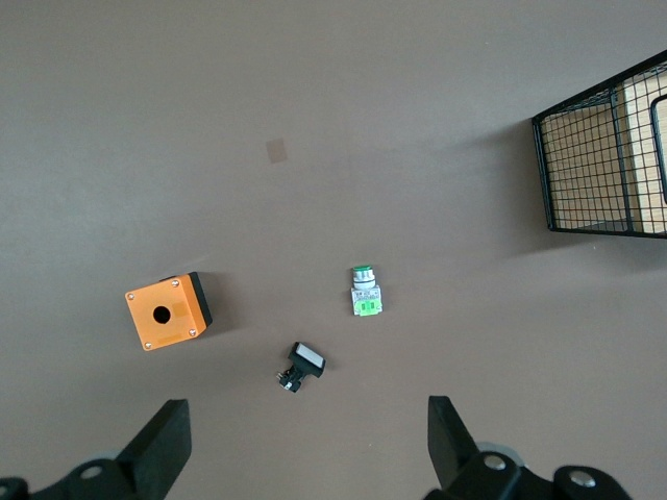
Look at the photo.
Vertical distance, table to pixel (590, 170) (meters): 0.078
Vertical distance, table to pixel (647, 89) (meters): 0.176
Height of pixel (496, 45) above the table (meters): 0.000
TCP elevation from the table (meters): 0.391
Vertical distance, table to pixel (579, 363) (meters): 0.000
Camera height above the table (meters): 0.548
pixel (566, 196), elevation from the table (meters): 0.027
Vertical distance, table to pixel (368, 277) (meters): 0.023
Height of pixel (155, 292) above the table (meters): 0.062
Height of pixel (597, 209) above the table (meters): 0.080
